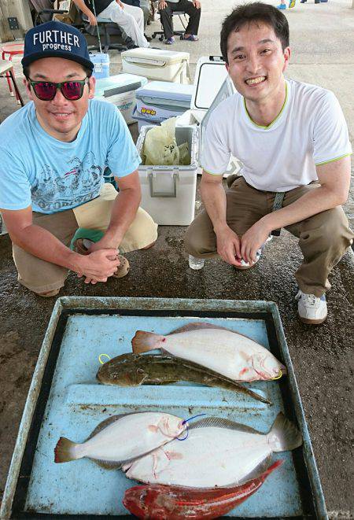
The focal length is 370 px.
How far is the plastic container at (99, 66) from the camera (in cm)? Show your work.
Edges: (99, 52), (99, 79)
Real size ≈ 31.8 cm
Size in the image = 79 − 52 = 27 px
Depth = focal length × real size / size in the image = 370 × 31.8 / 27 = 435.8 cm
